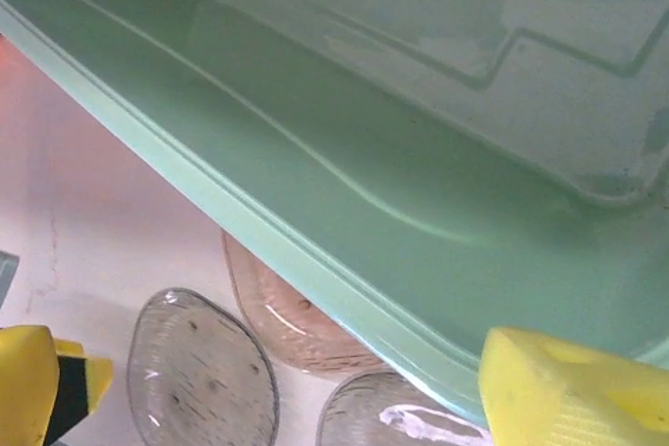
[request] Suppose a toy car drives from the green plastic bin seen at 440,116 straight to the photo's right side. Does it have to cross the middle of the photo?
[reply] no
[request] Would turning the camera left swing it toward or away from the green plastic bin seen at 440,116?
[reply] away from
